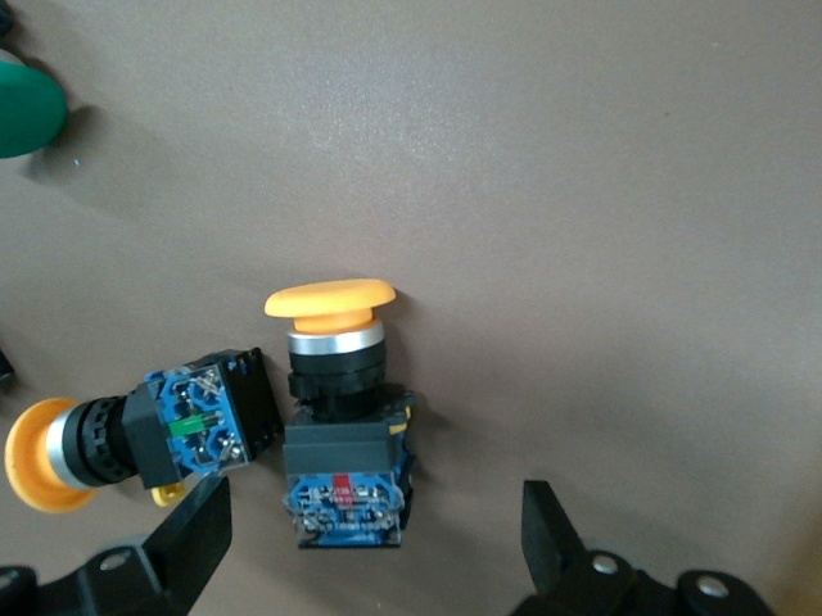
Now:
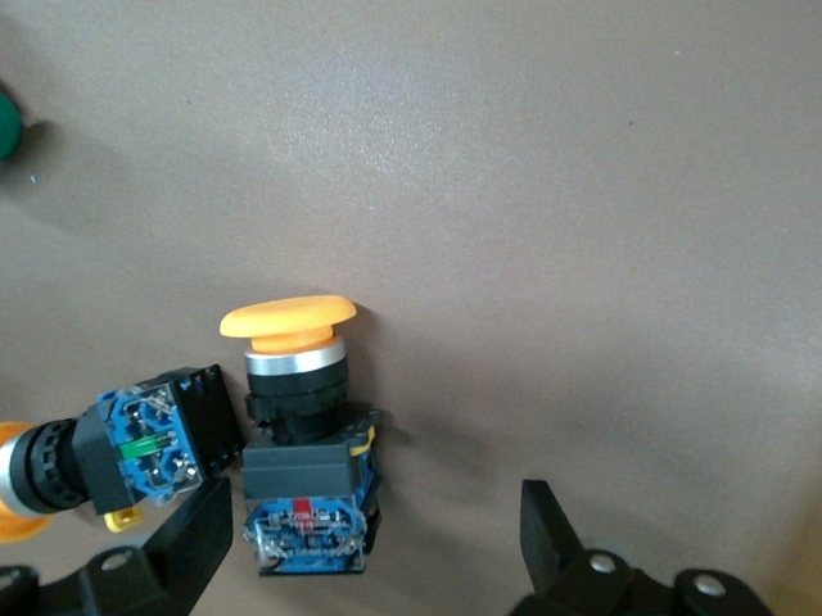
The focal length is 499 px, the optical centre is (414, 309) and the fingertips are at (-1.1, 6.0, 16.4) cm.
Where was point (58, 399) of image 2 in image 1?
[102, 377]
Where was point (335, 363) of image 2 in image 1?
[375, 345]
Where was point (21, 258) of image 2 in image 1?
[64, 240]
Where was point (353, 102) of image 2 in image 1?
[393, 90]
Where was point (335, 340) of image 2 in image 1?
[375, 323]
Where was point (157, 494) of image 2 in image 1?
[203, 471]
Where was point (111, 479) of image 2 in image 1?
[159, 455]
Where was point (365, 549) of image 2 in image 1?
[400, 525]
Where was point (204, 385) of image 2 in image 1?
[247, 367]
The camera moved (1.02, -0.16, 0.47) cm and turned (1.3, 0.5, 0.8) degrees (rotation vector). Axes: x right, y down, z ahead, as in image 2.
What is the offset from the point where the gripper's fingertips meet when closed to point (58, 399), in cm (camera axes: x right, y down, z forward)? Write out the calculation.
In image 1: (102, 377)
Lens distortion: small
Without the rotation = (102, 377) rotated by (-1.3, -0.5, -0.8) degrees = (96, 393)
Disparity in x = 96 - 58 = 38 px
Pixels from centre = 96 - 414 = -318 px
Depth = (focal length * move right - pixels from centre * move ahead) / disparity = (499 * 1.02 - (-318) * 0.47) / 38 = (508.98 - (-149.46)) / 38 = 658.44 / 38 = 17.3 cm
Right of the camera: about -12.5 cm
Down from the camera: about 3.2 cm
From the fingertips = (right, down, depth) - fingertips = (-12.5, 3.2, 17.3) - (-1.1, 6.0, 16.4) = (-11.4, -2.8, 0.9) cm
Between the fingers? no
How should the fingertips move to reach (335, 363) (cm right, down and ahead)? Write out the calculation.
In image 1: (375, 345)
Lens distortion: small
Without the rotation = (375, 345) rotated by (-1.3, -0.5, -0.8) degrees = (371, 357)
Disparity in x = 371 - 335 = 36 px
Pixels from centre = 371 - 414 = -43 px
Depth = (focal length * move right - pixels from centre * move ahead) / disparity = (499 * 1.02 - (-43) * 0.47) / 36 = (508.98 - (-20.21)) / 36 = 529.19 / 36 = 14.7 cm
Right of the camera = (x - centre x) * depth / focal length = (335 - 414) * 14.7 / 499 = -2.3 cm
Down from the camera = (y - centre y) * depth / focal length = (363 - 309) * 14.7 / 499 = 1.6 cm
From the fingertips = (right, down, depth) - fingertips = (-2.3, 1.6, 14.7) - (-1.1, 6.0, 16.4) = (-1.2, -4.4, -1.7) cm
Between the fingers? no
